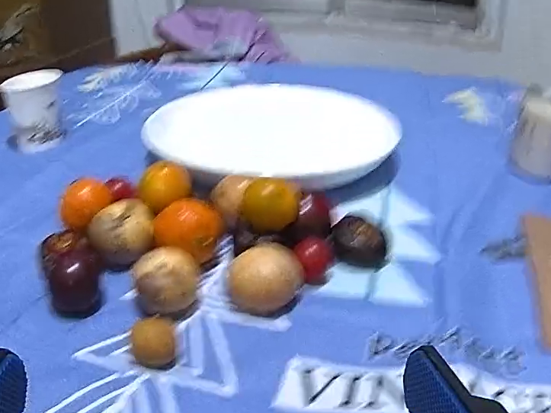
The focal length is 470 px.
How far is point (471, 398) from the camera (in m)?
0.082
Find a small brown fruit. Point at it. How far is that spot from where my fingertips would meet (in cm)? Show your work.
Where the fingertips would meet: at (220, 349), depth: about 12.9 cm
Small brown fruit: at (155, 342), depth: about 23.9 cm
Ahead = object depth - fingertip depth = 23.9 - 12.9 = 11.0 cm
Right of the fingertips: about -3.3 cm
Down from the fingertips: about 2.8 cm
Straight-line distance = sqrt(ahead^2 + right^2 + down^2) = sqrt(11.0^2 + (-3.3)^2 + 2.8^2) = 11.8 cm
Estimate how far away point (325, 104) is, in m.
0.542
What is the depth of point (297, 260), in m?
0.299
